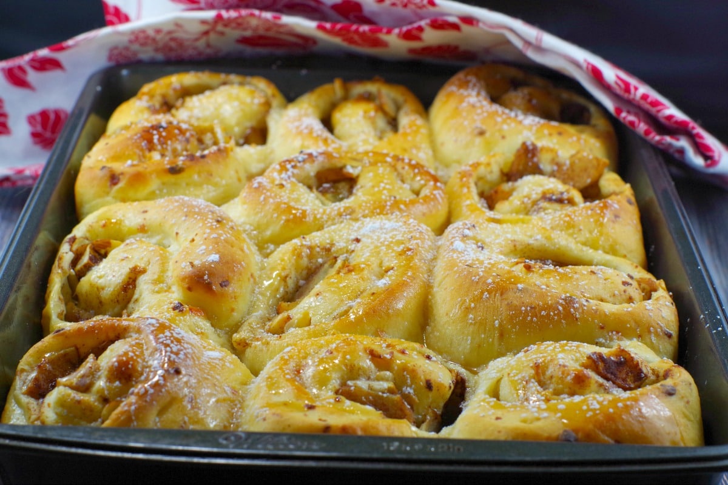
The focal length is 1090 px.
From the camera, how far is the swirl of dough near 583,398? Reply in plain English.
=> Close to 35.0 centimetres.
What is the length of the swirl of dough near 583,398 at its widest or tallest, whichever is longer? Reply in plain English.
=> It's 7.6 centimetres long.
